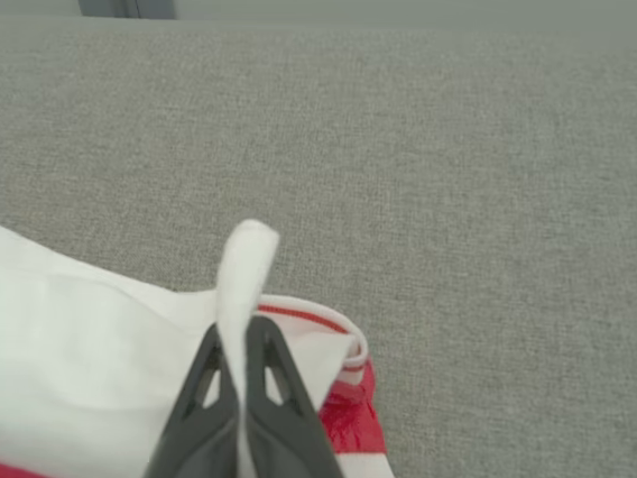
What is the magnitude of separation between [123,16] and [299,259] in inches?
21.16

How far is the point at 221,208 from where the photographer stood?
227 millimetres

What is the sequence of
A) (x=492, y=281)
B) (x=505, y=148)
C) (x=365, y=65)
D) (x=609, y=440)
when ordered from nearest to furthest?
(x=609, y=440) < (x=492, y=281) < (x=505, y=148) < (x=365, y=65)

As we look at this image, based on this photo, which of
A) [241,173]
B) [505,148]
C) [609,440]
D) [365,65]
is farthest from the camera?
[365,65]

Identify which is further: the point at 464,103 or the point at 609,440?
the point at 464,103

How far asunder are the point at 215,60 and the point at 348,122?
0.084 metres

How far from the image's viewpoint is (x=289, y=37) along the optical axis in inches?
12.41

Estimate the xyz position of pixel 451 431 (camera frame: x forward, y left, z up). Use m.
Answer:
(0.182, -0.042, -0.062)

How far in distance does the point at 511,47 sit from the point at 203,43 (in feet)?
0.533

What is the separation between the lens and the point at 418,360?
0.195 metres

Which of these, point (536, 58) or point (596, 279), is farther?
point (536, 58)

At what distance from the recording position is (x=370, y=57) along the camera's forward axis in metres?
0.306

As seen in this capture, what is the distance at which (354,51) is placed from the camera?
30.8 cm

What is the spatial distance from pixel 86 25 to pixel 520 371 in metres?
0.294

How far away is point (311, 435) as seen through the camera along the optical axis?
7.4cm

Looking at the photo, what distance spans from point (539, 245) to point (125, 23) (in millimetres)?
255

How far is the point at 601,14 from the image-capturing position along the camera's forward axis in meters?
0.618

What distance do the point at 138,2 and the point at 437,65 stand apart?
1.429 ft

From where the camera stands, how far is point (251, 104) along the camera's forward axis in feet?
0.887

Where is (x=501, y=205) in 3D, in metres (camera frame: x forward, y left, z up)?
(0.241, -0.073, 0.013)

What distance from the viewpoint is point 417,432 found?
180 millimetres

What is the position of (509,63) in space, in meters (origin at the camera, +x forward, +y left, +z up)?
(0.307, -0.094, 0.087)

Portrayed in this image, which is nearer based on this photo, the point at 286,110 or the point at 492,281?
the point at 492,281
